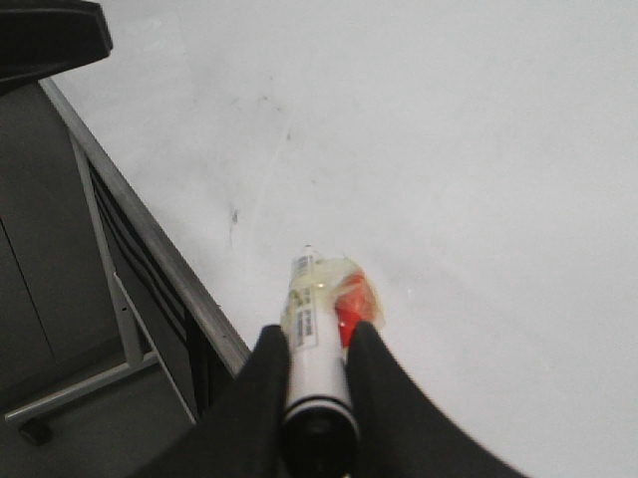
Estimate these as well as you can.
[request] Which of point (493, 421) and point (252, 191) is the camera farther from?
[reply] Point (252, 191).
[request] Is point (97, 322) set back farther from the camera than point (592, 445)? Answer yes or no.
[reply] Yes.
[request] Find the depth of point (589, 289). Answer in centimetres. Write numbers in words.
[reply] Twenty-two centimetres.
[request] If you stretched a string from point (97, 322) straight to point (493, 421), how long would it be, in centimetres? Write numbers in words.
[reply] One hundred thirteen centimetres.
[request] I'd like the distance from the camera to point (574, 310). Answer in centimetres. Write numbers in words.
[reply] Twenty-two centimetres.
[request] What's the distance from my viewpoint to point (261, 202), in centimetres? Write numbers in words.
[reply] Thirty-six centimetres.
